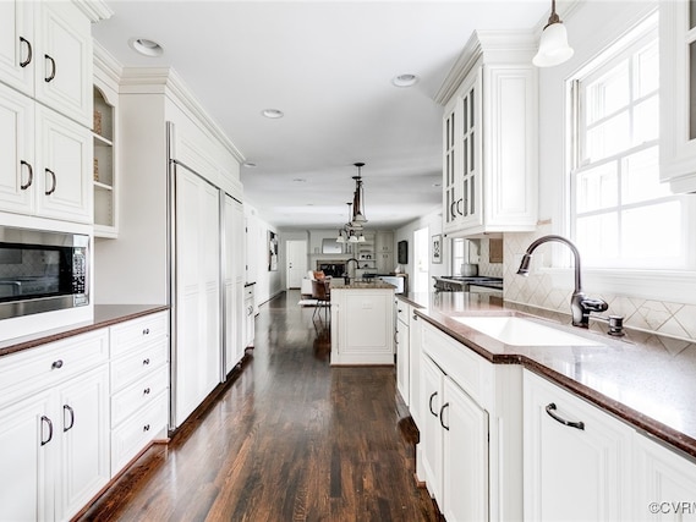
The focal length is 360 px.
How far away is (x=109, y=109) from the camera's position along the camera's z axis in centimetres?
236

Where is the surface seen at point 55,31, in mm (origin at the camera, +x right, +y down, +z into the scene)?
(-1299, -1020, 1560)

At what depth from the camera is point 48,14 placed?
1513 millimetres

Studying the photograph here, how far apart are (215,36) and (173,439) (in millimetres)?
2504

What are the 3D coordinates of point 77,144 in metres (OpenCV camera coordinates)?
(-1.31, -0.56, 1.70)

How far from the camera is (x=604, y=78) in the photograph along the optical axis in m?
1.77

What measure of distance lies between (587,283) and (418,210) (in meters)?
7.28

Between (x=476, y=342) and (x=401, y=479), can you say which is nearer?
(x=476, y=342)

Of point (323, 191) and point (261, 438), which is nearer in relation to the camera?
point (261, 438)

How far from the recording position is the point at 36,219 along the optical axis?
4.79ft

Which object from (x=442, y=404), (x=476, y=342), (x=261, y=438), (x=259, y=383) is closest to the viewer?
(x=476, y=342)

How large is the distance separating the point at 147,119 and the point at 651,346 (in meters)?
2.87

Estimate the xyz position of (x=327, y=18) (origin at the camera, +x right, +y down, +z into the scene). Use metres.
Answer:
(-0.11, -1.25, 1.87)

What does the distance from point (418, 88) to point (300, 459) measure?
2.60 m

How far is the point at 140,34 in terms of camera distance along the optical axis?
1.99 metres

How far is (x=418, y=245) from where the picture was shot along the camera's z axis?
1055cm

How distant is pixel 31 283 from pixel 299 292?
11.3m

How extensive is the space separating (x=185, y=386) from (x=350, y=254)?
36.2ft

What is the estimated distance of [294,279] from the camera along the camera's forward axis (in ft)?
44.9

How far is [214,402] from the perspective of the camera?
9.83 ft

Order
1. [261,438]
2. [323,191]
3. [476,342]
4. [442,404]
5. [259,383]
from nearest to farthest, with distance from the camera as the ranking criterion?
[476,342] < [442,404] < [261,438] < [259,383] < [323,191]

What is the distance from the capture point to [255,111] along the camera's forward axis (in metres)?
3.01

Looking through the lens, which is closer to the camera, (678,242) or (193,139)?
(678,242)
